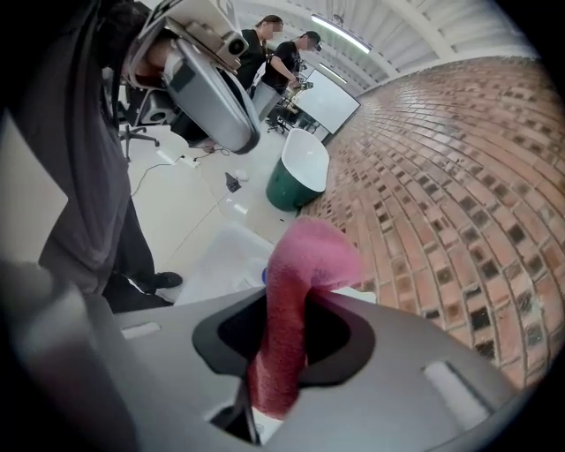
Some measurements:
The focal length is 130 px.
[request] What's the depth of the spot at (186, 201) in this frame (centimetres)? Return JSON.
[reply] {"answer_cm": 105.5}
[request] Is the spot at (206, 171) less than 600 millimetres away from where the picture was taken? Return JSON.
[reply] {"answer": false}
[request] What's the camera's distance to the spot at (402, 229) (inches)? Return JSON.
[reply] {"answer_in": 16.4}
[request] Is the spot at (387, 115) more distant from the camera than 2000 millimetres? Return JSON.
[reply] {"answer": false}
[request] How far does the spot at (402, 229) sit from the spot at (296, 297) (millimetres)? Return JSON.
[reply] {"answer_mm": 559}
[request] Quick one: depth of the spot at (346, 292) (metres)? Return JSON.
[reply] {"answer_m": 0.360}
